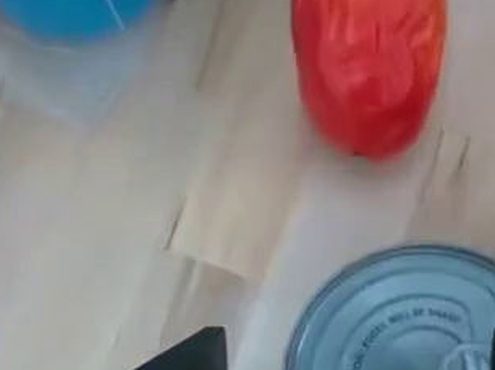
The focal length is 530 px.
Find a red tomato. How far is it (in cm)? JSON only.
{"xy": [368, 5], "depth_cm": 15.5}
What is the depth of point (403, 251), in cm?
16.5
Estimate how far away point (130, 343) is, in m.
0.191
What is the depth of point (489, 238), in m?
0.192
